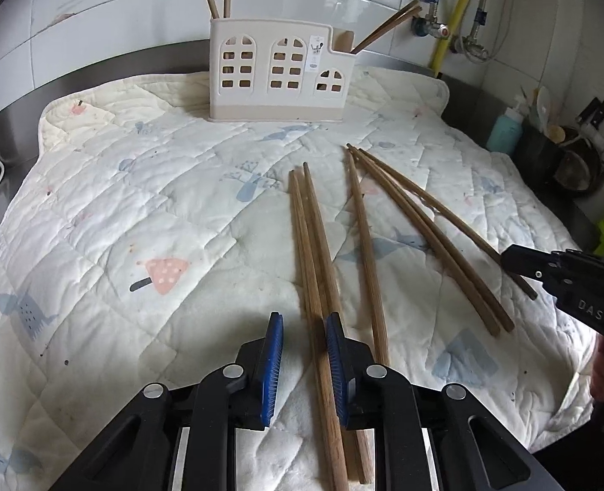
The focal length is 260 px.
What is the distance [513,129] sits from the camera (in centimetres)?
38.7

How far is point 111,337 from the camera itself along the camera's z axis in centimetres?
10.7

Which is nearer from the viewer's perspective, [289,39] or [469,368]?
[469,368]

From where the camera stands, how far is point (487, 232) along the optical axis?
0.213 metres

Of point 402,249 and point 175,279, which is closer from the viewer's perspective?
point 175,279

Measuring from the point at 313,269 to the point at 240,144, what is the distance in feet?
0.595

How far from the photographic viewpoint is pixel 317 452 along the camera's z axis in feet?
0.287

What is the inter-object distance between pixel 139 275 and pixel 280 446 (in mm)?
122

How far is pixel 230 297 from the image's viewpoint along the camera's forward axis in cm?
13.7

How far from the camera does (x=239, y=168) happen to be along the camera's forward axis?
8.97 inches

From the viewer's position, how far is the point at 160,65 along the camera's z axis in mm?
284

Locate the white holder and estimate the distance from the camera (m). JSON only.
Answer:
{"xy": [279, 78], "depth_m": 0.284}

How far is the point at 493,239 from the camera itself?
208mm

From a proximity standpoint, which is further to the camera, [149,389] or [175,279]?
[175,279]

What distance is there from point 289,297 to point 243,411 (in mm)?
84

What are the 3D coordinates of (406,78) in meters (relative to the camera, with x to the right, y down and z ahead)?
(0.202, -0.327, 0.410)

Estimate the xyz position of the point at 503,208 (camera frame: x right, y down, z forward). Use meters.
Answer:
(0.248, -0.048, 0.255)

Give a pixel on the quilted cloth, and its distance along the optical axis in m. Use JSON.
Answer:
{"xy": [132, 217], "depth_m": 0.169}

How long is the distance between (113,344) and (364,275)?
152 millimetres
